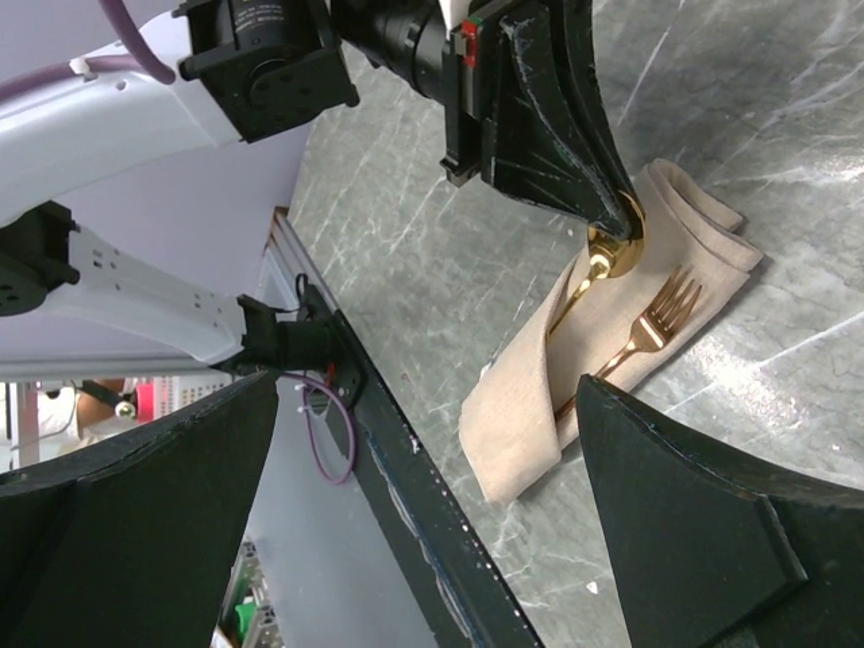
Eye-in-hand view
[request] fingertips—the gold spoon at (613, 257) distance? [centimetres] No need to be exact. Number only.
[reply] 18
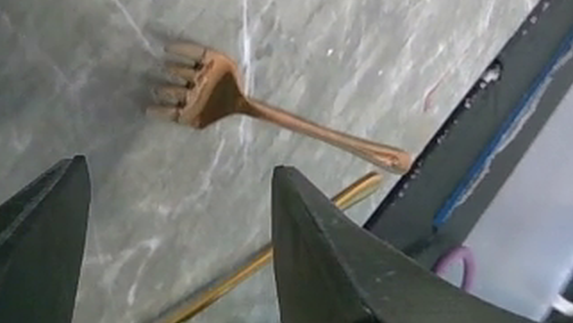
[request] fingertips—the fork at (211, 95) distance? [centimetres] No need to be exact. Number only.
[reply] 7
